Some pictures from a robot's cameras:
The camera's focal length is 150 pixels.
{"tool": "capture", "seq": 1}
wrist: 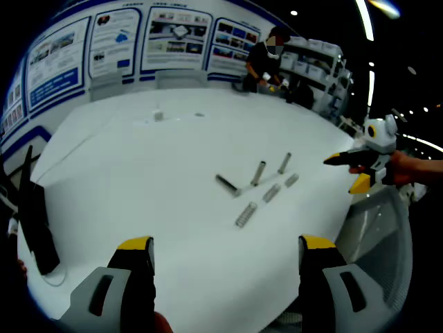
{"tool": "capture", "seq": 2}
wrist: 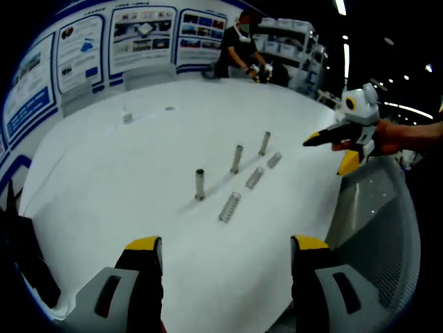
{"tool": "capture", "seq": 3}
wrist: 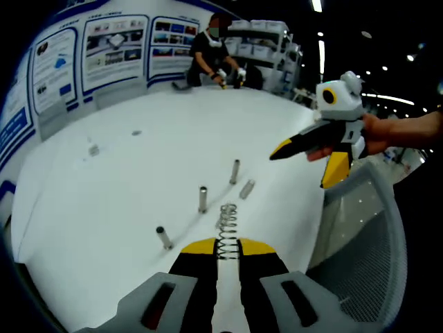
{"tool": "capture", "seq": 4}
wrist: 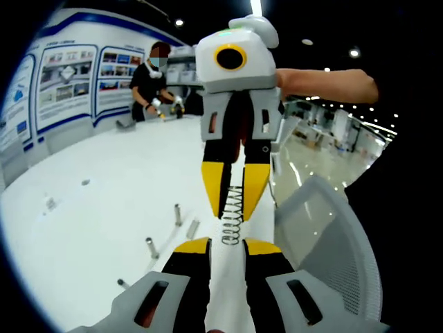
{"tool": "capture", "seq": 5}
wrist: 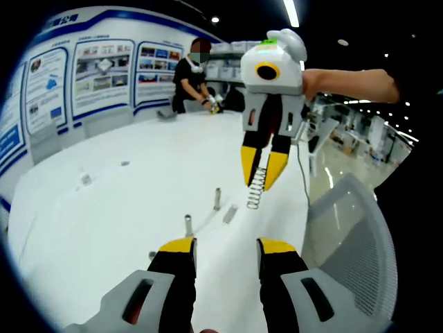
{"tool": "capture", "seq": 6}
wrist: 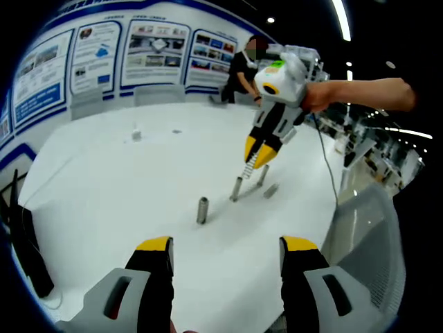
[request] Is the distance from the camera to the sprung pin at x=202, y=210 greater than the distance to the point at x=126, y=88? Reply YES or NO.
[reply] NO
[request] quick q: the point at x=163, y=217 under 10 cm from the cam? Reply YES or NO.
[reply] NO
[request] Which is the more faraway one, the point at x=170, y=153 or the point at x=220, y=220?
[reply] the point at x=170, y=153
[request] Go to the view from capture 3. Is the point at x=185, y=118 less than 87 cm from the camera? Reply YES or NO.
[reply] YES
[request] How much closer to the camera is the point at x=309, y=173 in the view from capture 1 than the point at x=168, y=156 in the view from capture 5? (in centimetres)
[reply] 15.1 cm
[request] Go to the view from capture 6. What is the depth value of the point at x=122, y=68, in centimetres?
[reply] 122.7 cm
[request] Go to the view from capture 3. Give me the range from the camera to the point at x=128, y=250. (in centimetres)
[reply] 17.2 cm
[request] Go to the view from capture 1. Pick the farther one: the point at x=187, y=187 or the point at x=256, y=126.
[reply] the point at x=256, y=126
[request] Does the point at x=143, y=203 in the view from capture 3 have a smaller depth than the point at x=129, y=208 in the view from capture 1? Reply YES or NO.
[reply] NO
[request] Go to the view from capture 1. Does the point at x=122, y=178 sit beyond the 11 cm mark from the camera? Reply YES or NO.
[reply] YES
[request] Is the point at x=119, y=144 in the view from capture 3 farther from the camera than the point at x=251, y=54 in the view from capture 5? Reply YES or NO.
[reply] YES
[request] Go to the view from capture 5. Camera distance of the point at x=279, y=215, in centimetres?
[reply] 33.7 cm
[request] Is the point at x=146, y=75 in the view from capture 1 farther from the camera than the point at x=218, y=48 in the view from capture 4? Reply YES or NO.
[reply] YES
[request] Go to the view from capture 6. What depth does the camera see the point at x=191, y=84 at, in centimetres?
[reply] 208.8 cm
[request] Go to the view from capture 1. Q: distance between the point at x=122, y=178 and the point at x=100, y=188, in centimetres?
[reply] 5.7 cm
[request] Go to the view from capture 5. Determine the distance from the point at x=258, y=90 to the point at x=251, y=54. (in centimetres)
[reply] 5.5 cm
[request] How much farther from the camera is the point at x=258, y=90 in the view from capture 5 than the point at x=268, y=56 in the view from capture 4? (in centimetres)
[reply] 7.1 cm
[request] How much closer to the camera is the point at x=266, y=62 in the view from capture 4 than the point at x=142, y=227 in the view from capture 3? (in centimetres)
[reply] 11.0 cm
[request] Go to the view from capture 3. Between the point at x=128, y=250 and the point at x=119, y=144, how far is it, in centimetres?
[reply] 34.8 cm
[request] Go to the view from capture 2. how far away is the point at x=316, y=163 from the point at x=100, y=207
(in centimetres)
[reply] 51.0 cm
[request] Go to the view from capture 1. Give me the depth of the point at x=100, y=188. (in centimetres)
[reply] 21.2 cm
